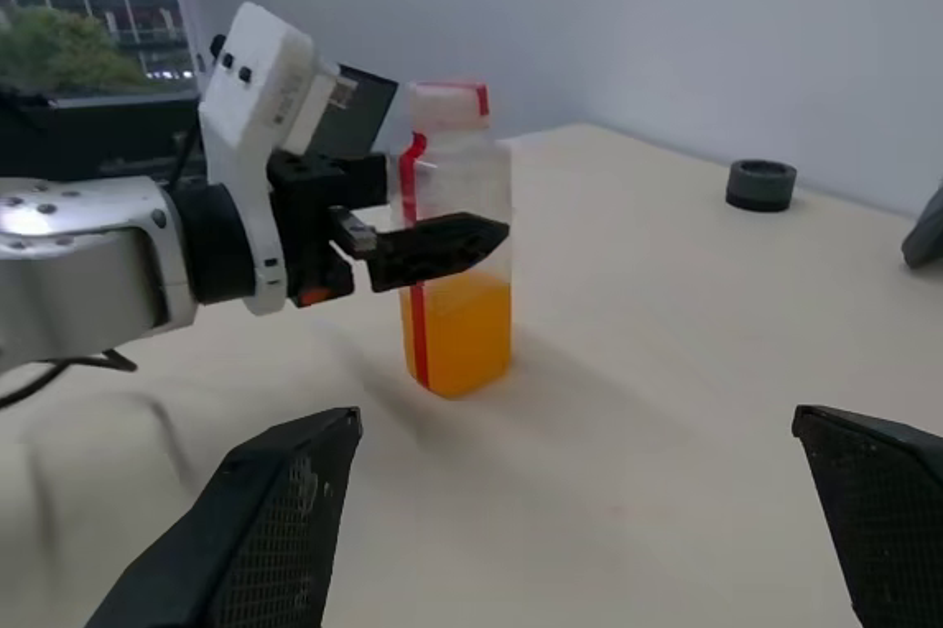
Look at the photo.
Input: Measure the cap at x=440, y=106 for me, longest side. (in m) Number only.
Output: 0.040
Input: What's the depth to the cap at x=440, y=106? (in m) Number only.
Output: 0.308
Input: In this image, is the cap at x=440, y=106 narrower than 0.01 meters? Yes or no?
Output: No.
Input: The bottle is how far from the camera? (in m) Number only.
Output: 0.319
